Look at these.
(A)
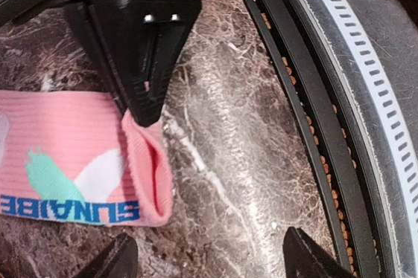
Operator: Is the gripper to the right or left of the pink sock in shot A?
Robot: right
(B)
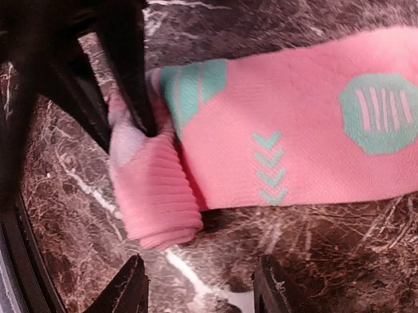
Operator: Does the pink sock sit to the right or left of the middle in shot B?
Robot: right
